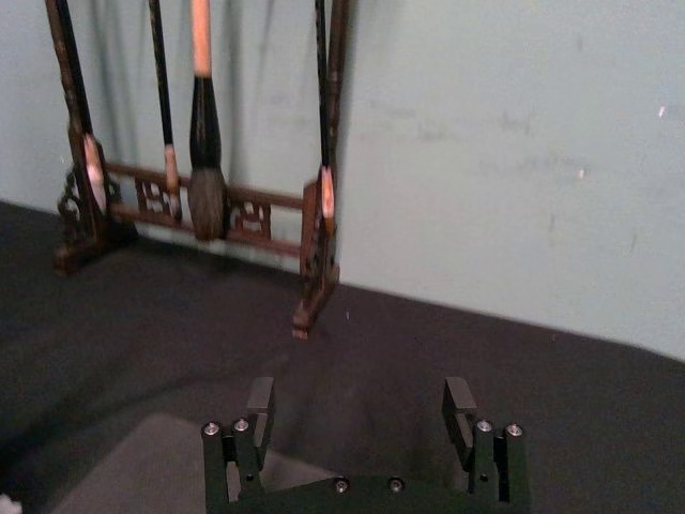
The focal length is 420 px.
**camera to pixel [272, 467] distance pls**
25 cm

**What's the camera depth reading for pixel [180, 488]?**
23 cm

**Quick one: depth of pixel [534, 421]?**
29 cm

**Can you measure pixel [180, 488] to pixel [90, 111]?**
41 cm

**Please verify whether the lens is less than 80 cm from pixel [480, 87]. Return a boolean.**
True

